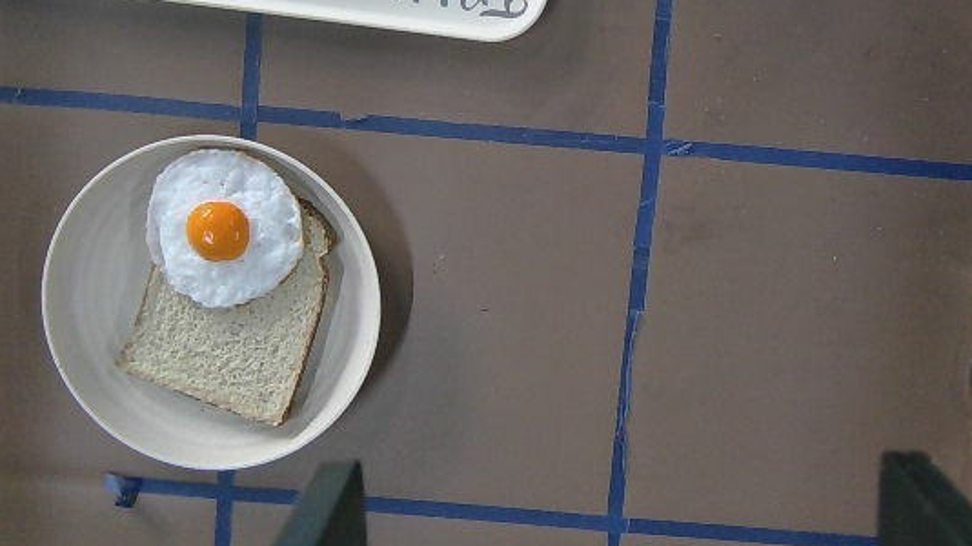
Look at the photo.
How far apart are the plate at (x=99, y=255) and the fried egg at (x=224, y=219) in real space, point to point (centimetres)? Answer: About 9.4 centimetres.
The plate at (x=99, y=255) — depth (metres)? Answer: That's 0.507 metres.
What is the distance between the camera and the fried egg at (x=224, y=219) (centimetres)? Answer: The fried egg at (x=224, y=219) sits about 48.0 centimetres away.
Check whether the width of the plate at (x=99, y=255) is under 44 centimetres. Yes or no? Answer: yes
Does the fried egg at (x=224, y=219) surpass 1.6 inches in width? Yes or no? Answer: yes
